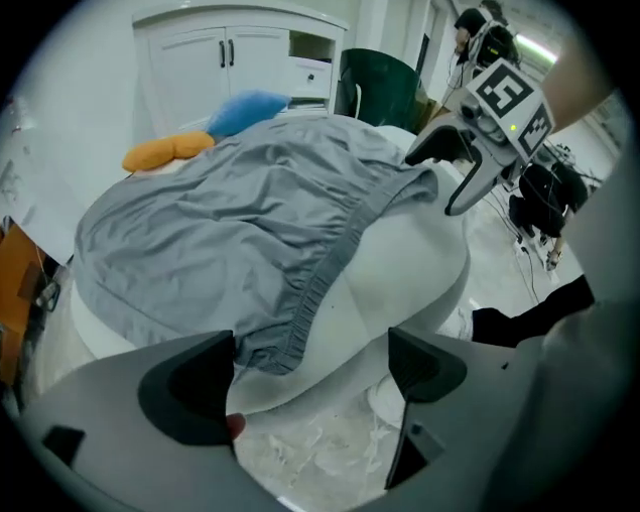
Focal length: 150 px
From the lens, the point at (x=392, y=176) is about 7 inches away.
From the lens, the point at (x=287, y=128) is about 9 inches away.
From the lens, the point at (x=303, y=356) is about 4 inches away.
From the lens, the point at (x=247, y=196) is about 6 inches away.
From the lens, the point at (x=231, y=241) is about 5 inches away.
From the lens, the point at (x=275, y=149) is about 7 inches away.
